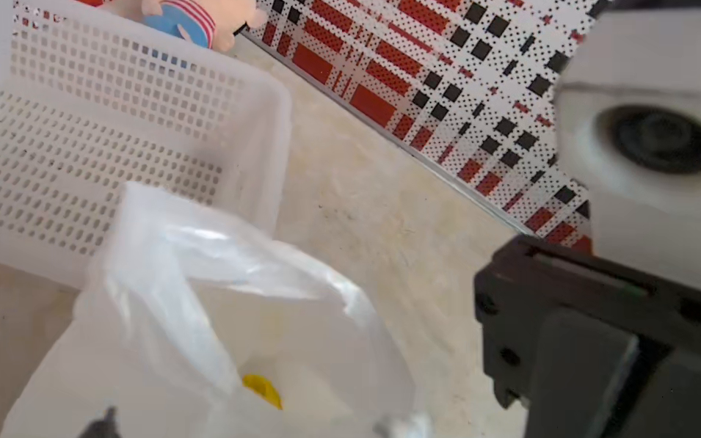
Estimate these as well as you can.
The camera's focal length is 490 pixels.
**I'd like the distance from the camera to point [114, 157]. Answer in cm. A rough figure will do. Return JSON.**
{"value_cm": 48}

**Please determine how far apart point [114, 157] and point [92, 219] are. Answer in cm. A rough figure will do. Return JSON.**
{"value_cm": 8}

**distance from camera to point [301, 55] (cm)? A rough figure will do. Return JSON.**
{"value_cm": 77}

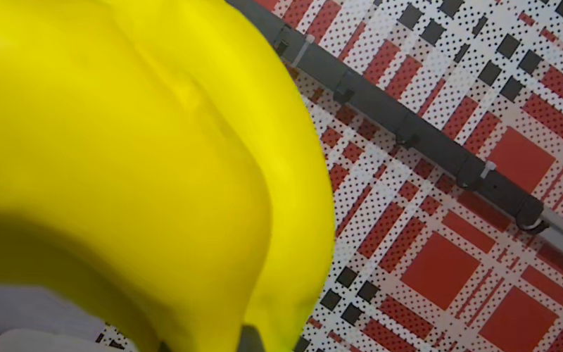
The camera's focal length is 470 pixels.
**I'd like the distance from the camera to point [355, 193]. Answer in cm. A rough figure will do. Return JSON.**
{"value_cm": 59}

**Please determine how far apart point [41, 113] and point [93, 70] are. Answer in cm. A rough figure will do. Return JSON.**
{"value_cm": 1}

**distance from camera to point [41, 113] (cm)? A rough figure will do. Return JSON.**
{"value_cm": 6}

